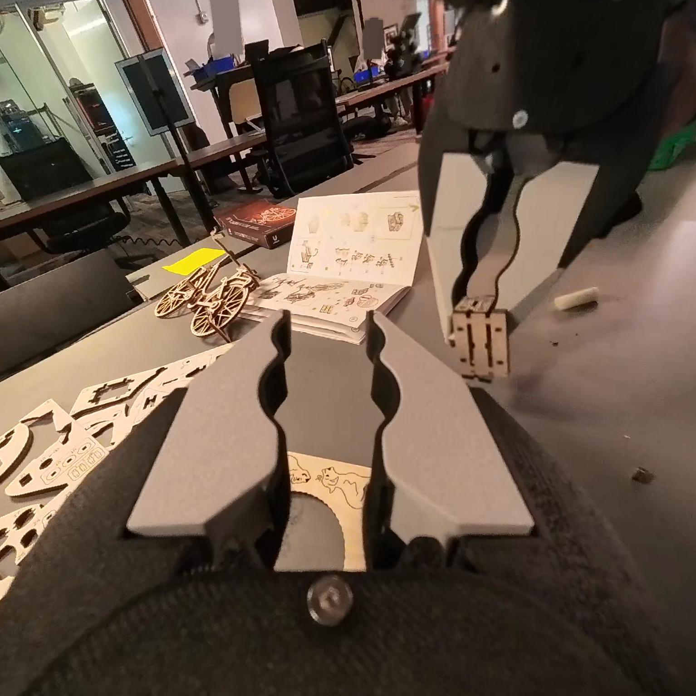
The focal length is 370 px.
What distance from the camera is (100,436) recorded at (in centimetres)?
27.1

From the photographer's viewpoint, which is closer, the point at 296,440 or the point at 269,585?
the point at 269,585

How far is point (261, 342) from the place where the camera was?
0.365ft

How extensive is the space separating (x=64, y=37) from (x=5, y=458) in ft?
22.512

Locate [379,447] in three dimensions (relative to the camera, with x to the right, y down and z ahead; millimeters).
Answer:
(7, 22, 82)

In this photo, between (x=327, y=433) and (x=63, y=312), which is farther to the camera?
(x=63, y=312)

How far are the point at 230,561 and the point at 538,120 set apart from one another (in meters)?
0.181

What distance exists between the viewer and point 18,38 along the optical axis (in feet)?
13.953

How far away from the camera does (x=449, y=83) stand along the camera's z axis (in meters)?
0.165

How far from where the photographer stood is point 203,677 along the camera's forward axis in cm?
4.2

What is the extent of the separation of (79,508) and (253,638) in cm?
4.1

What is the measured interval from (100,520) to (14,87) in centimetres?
677.9

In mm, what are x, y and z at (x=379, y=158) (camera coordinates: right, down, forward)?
(68, -423, 820)

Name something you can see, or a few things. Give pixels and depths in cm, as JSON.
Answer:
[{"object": "crate", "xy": [480, 345], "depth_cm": 19.2}, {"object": "finished wooden bicycle model", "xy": [209, 297], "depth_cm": 37.5}, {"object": "black case", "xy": [16, 321], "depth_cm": 46.7}, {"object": "white stick", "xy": [577, 297], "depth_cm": 25.8}, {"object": "small chip", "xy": [641, 475], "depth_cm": 16.2}, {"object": "grey table", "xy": [676, 386], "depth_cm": 19.5}]

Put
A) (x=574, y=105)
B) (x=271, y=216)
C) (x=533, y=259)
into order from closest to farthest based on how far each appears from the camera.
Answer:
1. (x=574, y=105)
2. (x=533, y=259)
3. (x=271, y=216)

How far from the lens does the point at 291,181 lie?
213.3 cm

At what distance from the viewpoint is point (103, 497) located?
65 millimetres

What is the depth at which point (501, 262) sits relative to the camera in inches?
13.00
